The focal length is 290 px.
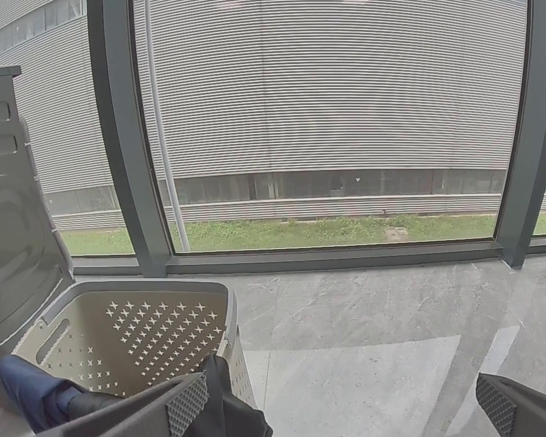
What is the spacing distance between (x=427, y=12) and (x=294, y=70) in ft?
1.628

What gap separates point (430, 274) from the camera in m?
0.995

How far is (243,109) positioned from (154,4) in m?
0.489

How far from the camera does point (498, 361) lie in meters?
0.587

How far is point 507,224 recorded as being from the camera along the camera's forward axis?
965mm

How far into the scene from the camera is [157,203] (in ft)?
3.738

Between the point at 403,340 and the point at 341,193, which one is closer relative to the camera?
the point at 403,340

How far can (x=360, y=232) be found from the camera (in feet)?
3.710

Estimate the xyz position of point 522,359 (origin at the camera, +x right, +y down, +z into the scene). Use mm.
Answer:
(674, 398, 564)

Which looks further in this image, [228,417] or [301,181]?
[301,181]

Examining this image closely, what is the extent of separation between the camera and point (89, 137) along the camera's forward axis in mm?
1057

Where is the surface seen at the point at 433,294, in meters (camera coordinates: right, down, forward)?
(0.549, 0.267, 0.892)

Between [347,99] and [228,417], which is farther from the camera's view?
[347,99]

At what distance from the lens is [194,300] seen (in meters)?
0.544

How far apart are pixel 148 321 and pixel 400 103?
3.223ft

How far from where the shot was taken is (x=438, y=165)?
0.980 metres

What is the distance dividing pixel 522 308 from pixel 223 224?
1.156 meters

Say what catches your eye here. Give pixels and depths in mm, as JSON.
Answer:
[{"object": "basket", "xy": [132, 332], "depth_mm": 602}]
